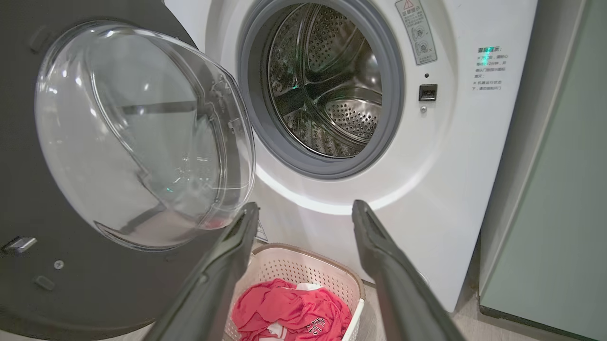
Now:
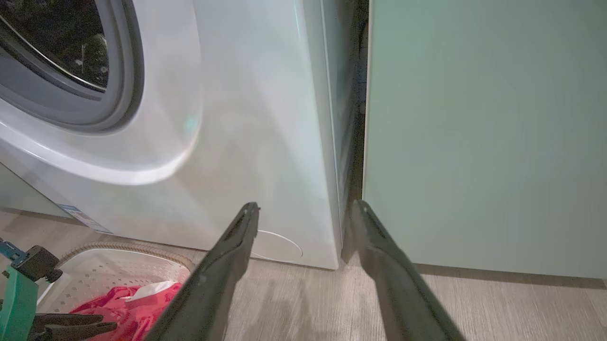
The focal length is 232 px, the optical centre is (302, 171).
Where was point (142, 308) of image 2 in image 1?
[307, 296]
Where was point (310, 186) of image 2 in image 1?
[463, 238]
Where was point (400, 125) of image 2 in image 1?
[538, 213]
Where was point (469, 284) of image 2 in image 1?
out of view
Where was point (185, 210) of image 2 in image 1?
[350, 236]
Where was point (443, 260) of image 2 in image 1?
[550, 319]
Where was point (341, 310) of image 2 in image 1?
out of view
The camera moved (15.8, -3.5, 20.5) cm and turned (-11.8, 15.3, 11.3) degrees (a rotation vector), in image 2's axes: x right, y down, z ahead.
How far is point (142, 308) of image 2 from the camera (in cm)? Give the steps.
Match in image 1: (307, 296)
Lens distortion: small
Without the rotation = (307, 296) rotated by (11.8, -15.3, -11.3) degrees = (265, 244)
Shift in x = 265 - 142 = 123 px
Pixels from centre = 265 - 302 = -37 px
Depth = (focal length · move right - pixels from centre · move ahead) / shift = (232 · 15.8 - (-37) · 20.5) / 123 = (3665.6 - (-758.5)) / 123 = 4424.1 / 123 = 36.0 cm
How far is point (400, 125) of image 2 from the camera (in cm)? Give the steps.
Match in image 1: (538, 213)
Lens distortion: too large to triangulate
Depth by eye ≈ 17.6 cm
